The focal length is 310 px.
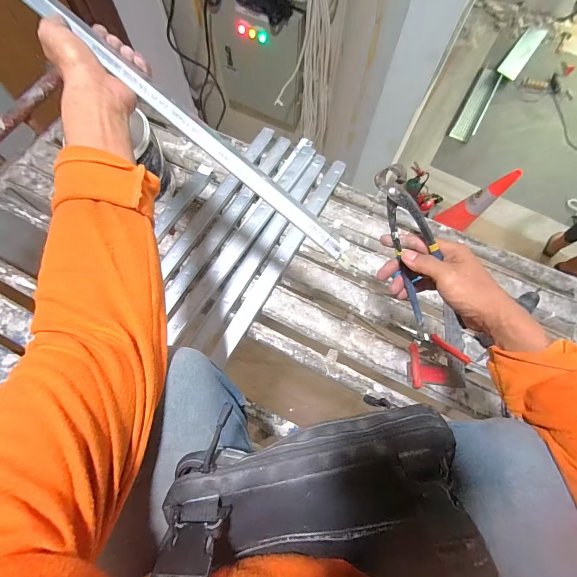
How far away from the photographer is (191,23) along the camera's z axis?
177.0cm

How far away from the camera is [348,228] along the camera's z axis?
83.1 centimetres

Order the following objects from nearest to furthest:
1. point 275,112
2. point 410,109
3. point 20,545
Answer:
point 20,545 < point 410,109 < point 275,112

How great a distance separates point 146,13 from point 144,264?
2.01 m

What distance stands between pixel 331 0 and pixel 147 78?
4.385ft

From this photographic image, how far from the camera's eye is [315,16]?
1.31m

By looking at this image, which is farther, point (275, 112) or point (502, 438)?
point (275, 112)

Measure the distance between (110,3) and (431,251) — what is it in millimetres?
1911

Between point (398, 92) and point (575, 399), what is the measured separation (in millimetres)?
1546

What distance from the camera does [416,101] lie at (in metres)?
1.41

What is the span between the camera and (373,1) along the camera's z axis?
119.5 centimetres

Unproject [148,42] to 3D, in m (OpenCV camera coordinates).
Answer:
(-0.762, -1.337, 1.677)

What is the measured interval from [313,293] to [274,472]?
0.55 meters

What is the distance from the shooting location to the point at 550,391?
0.929ft

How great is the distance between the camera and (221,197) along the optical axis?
2.642ft

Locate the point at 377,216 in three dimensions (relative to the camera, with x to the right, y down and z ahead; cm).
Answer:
(24.1, -19.4, 83.4)

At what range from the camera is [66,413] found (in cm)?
19.5

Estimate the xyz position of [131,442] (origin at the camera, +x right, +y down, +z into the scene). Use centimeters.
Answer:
(-11.9, 11.6, 23.4)

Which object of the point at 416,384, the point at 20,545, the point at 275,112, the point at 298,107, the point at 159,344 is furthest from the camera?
the point at 275,112

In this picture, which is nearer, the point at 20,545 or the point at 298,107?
the point at 20,545

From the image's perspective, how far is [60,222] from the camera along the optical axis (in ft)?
0.91

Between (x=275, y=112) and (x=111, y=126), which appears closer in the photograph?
(x=111, y=126)

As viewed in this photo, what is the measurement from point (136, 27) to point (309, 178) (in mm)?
1516
